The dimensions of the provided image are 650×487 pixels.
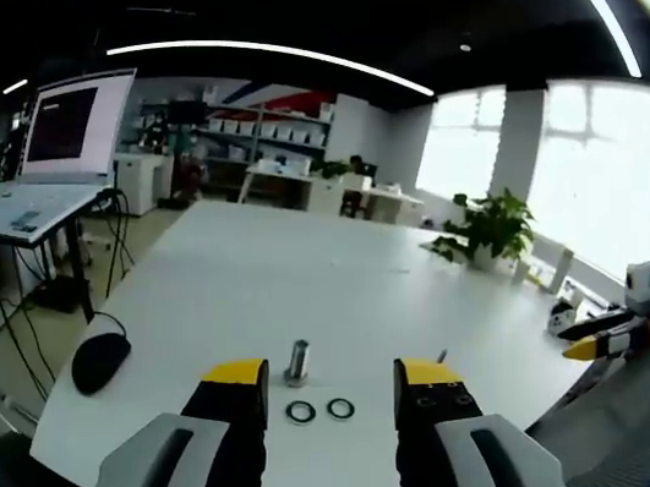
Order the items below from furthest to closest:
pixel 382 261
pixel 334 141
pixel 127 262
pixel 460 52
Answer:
pixel 334 141 > pixel 460 52 > pixel 127 262 > pixel 382 261

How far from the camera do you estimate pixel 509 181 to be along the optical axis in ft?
8.220

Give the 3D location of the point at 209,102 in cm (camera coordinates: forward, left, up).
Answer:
(474.0, 254.3, 314.1)

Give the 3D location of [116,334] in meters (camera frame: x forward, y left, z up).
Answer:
(0.265, 0.297, -0.129)

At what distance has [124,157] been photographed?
8.426ft

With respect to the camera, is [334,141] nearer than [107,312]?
No

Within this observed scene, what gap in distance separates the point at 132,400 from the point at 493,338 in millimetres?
680

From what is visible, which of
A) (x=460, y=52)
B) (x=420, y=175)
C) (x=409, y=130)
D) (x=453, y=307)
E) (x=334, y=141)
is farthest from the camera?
(x=334, y=141)

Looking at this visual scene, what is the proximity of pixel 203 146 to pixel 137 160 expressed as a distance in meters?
2.435

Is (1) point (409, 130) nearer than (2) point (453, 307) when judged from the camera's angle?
No

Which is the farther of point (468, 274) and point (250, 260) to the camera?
point (468, 274)

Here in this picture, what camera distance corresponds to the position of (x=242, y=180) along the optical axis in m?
5.076

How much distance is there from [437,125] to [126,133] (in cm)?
651.2

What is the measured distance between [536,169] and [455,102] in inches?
85.75

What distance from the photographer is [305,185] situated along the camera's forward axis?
3571 millimetres

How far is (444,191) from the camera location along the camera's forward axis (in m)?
3.804

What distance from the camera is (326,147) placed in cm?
565.4

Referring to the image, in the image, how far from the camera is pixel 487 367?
15.02 inches

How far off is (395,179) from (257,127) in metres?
3.174

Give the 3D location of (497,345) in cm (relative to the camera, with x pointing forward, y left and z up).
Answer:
(45.4, -38.6, -22.7)

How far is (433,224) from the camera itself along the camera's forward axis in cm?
395.7

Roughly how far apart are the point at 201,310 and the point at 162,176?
148.90 inches

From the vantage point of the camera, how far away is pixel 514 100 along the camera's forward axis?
2.306 m
